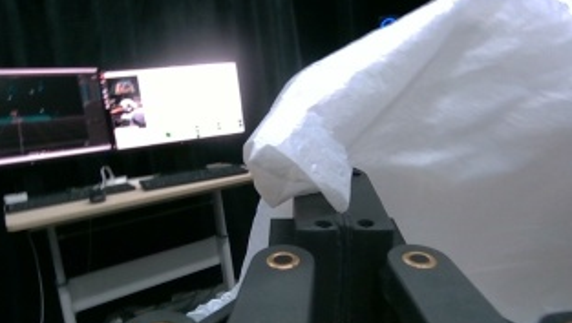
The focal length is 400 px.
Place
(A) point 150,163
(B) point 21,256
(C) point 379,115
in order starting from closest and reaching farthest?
(C) point 379,115, (B) point 21,256, (A) point 150,163

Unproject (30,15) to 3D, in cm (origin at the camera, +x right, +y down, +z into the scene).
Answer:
(-107.7, -61.5, 167.7)

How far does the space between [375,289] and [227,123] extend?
5.924 feet

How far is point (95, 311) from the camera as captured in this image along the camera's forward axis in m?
1.882

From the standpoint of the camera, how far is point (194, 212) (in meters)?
1.996

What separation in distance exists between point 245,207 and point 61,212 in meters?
1.114

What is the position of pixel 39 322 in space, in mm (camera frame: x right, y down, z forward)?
(-1050, 685, 1648)

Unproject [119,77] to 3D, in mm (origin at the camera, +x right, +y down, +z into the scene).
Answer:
(-703, -354, 1682)

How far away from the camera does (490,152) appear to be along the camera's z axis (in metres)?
0.122

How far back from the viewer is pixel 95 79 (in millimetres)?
1632

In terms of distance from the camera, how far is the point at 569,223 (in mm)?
123

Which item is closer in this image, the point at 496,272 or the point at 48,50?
the point at 496,272

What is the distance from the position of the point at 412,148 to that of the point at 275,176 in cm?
4.9

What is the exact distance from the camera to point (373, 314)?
79 millimetres

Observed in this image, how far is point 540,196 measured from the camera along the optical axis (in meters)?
0.122

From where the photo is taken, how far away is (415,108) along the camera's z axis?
124 millimetres

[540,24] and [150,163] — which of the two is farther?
[150,163]

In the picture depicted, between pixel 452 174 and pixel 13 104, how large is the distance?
1.720m

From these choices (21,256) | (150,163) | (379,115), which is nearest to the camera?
(379,115)

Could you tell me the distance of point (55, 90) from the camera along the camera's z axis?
1.545m

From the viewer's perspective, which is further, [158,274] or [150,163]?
[150,163]

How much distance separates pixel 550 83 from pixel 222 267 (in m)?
1.975

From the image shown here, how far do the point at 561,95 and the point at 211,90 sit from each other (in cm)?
176.6
